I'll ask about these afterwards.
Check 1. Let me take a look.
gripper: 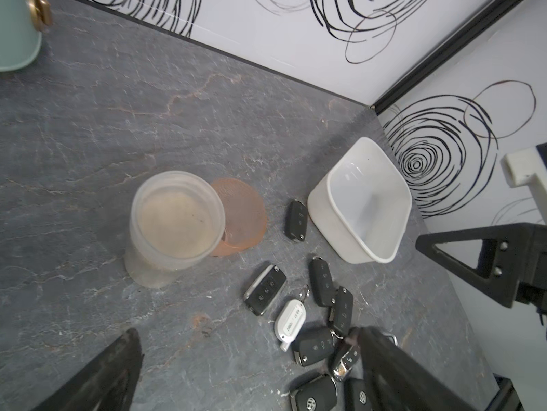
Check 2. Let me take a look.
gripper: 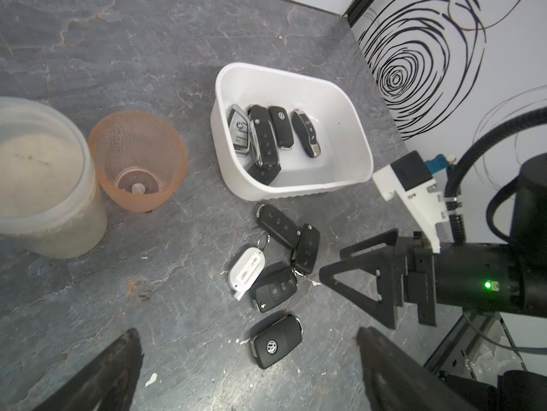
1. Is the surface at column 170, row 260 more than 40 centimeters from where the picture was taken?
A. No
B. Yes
A
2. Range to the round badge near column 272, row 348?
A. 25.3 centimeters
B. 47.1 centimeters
A
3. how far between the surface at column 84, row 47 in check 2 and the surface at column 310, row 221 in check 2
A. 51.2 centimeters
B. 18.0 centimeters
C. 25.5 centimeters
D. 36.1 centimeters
D
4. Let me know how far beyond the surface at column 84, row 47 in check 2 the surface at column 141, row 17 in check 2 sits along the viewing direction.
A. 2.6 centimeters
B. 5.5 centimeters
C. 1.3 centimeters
B
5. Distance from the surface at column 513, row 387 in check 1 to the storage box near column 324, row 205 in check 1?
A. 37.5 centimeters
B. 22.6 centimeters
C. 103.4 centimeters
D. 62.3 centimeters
D
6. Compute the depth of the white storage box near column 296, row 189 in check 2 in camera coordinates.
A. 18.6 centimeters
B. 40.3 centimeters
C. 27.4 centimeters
C
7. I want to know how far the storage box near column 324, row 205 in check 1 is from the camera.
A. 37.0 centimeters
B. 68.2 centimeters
A
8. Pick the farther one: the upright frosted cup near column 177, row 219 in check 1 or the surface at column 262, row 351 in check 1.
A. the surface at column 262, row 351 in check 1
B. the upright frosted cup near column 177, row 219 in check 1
A
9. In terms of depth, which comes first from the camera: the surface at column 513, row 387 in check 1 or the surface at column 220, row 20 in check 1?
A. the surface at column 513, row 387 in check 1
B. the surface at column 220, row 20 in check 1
B
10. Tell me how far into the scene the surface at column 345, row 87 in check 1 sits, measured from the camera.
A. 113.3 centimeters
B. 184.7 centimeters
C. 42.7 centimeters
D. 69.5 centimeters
D
